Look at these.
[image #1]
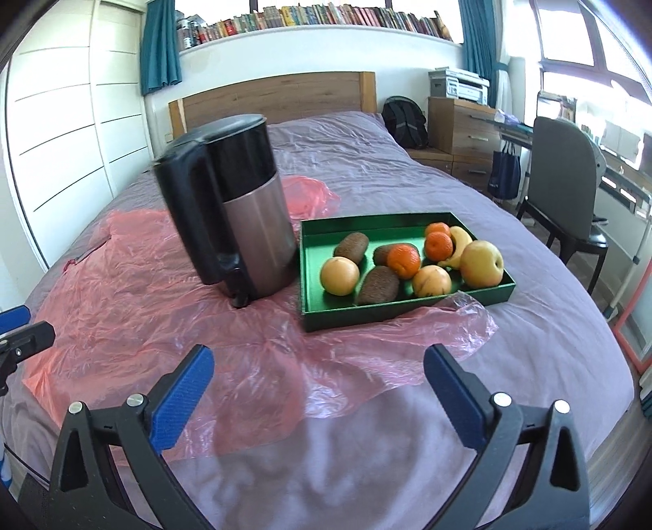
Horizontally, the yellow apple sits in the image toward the right.
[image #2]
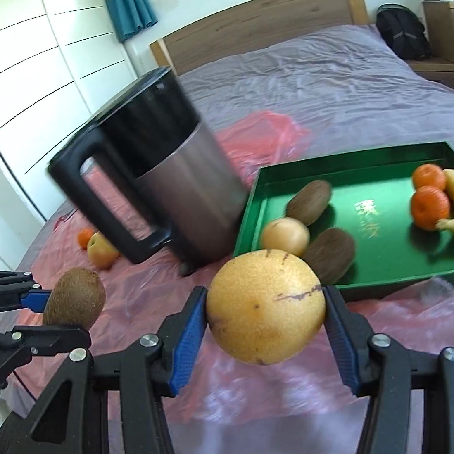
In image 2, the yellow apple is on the left.
